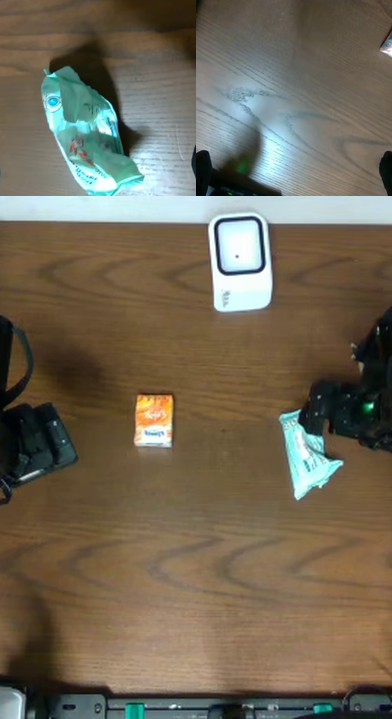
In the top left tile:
| the packet @ x=86, y=138 side-to-side offset | 0.003 m to the left |
| end effector to the packet @ x=86, y=138 axial | 0.048 m |
